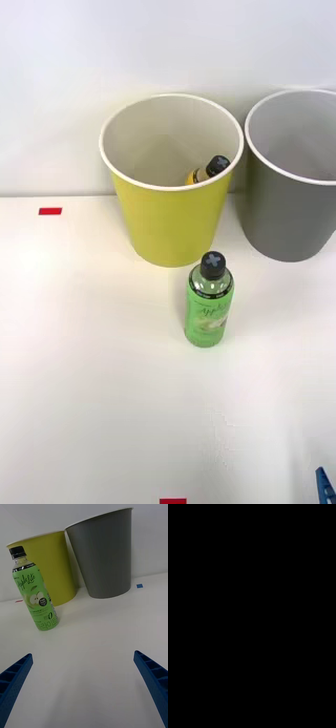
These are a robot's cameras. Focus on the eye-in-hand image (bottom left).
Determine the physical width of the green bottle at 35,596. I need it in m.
My estimate is 0.060 meters.
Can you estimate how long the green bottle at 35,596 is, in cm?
It's about 20.6 centimeters long.
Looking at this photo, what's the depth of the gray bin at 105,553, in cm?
Close to 38.5 centimeters.
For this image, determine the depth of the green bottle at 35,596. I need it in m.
Somewhere near 0.319 meters.
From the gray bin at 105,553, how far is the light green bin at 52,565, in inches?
Around 6.7 inches, point to point.
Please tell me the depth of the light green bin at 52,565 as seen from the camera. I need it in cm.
About 44.1 centimeters from the camera.
